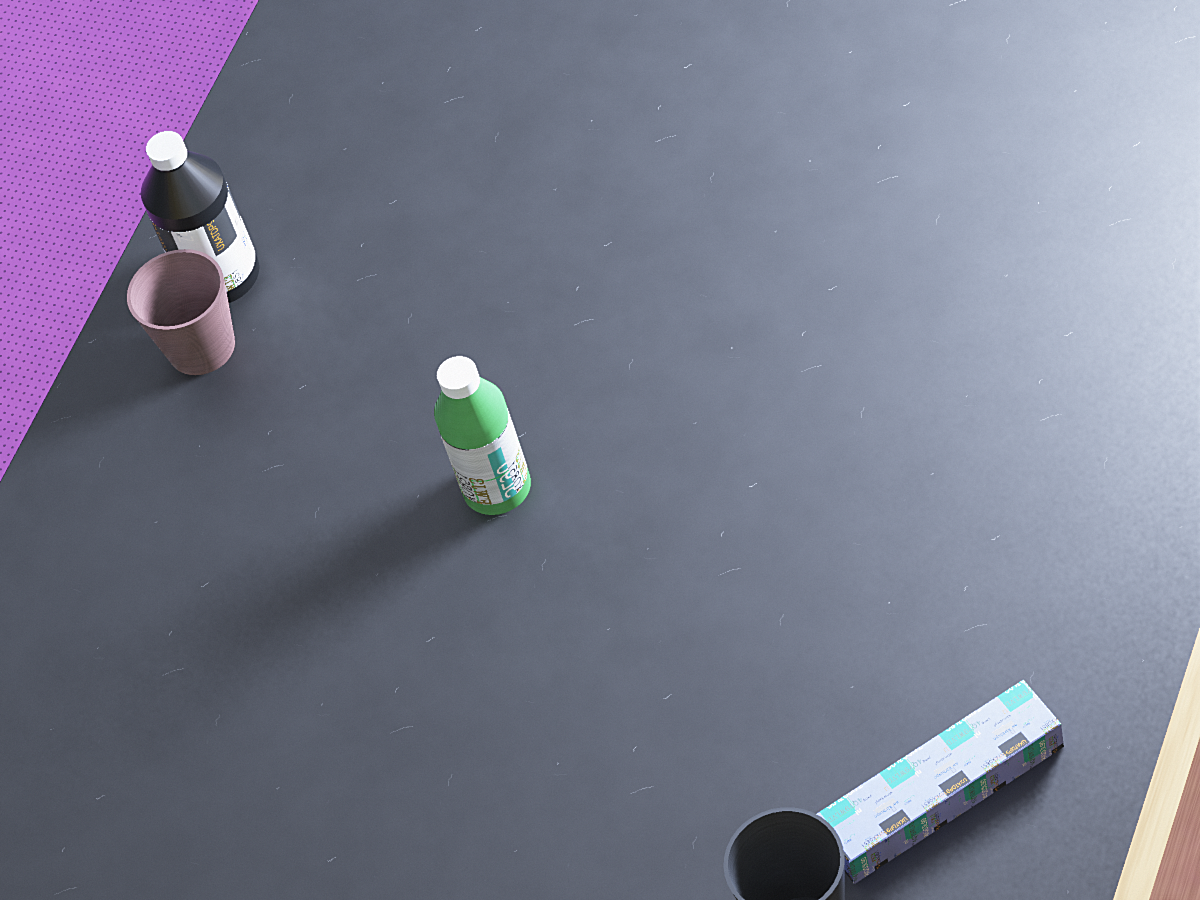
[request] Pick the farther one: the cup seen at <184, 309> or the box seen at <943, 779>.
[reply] the cup
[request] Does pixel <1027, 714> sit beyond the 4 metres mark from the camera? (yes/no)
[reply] no
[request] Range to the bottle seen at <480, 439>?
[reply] around 2.59 metres
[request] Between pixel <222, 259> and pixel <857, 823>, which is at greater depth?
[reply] pixel <222, 259>
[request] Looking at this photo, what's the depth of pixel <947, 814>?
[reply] around 2.45 metres
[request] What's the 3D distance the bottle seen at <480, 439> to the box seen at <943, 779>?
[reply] around 0.44 metres
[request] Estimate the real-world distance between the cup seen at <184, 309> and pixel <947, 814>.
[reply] around 0.80 metres
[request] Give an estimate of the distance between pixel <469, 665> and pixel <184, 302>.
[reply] around 0.43 metres
